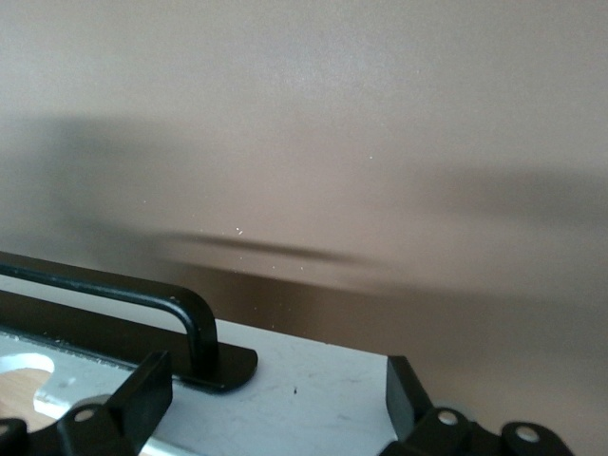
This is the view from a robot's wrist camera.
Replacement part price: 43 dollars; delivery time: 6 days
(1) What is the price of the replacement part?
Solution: The replacement part costs 43 dollars.
(2) What depth would a depth sensor at the camera report for the spot at (313, 386) (inches)?
Solution: 6.1 in
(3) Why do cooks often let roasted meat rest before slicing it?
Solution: Resting helps the meat hold on to its juices when it is cut.
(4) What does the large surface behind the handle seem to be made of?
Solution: It seems to be made of smooth, slightly reflective metal.
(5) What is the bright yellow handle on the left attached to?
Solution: The handle is black, not yellow; it's on a pale, flat surface.
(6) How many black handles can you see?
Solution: One.
(7) For this image, determine the depth of the handle at (114, 294). [inches]
Solution: 6.0 in
